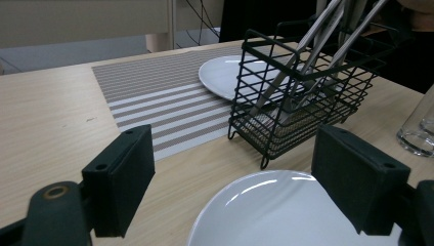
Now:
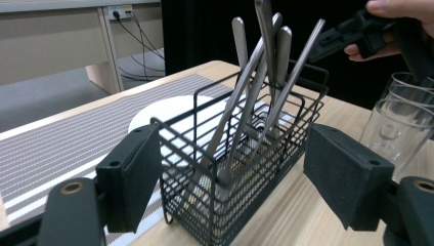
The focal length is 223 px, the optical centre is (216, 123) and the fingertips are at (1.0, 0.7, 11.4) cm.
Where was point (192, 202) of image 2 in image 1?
[253, 123]
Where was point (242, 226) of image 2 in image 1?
[293, 147]
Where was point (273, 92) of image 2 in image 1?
[343, 36]
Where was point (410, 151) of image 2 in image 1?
out of view
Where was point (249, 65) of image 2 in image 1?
[326, 11]
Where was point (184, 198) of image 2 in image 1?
[246, 119]
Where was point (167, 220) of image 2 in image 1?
[229, 136]
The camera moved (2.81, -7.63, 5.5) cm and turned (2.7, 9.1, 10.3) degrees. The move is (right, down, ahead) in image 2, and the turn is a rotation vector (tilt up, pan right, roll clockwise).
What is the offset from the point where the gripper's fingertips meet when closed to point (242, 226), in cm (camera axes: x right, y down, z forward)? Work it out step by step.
Same point in image 1: (293, 147)
Lens distortion: small
With the camera's turn undone = (293, 147) rotated by (-2.7, -9.1, -10.3) degrees = (259, 146)
Disparity in y = 146 - 226 = -80 px
Pixels from centre = 146 - 123 = 23 px
Depth = (focal length · move down - pixels from centre · move ahead) / disparity = (223 · (-7.63) - 23 · 5.5) / (-80) = (-1701.49 - 126.5) / (-80) = -1827.99 / (-80) = 22.8 cm
Right of the camera = (x - centre x) · depth / focal length = (242 - 216) · 22.8 / 223 = 2.7 cm
Down from the camera = (y - centre y) · depth / focal length = (226 - 123) · 22.8 / 223 = 10.5 cm
Offset = (right, down, depth) - fingertips = (2.7, 10.5, 22.8) - (1.0, 0.7, 11.4) = (1.7, 9.8, 11.4) cm
Would closing now pinch that exact spot? no
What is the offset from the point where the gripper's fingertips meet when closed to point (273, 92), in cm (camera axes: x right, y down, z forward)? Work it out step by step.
Same point in image 1: (343, 36)
Lens distortion: small
With the camera's turn undone = (343, 36) rotated by (-2.7, -9.1, -10.3) degrees = (283, 37)
Disparity in y = 37 - 92 = -55 px
Pixels from centre = 37 - 123 = -86 px
Depth = (focal length · move down - pixels from centre · move ahead) / disparity = (223 · (-7.63) - (-86) · 5.5) / (-55) = (-1701.49 - (-473)) / (-55) = -1228.49 / (-55) = 22.3 cm
Right of the camera = (x - centre x) · depth / focal length = (273 - 216) · 22.3 / 223 = 5.7 cm
Down from the camera = (y - centre y) · depth / focal length = (92 - 123) · 22.3 / 223 = -3.1 cm
Offset = (right, down, depth) - fingertips = (5.7, -3.1, 22.3) - (1.0, 0.7, 11.4) = (4.7, -3.8, 10.9) cm
Would closing now pinch that exact spot? no
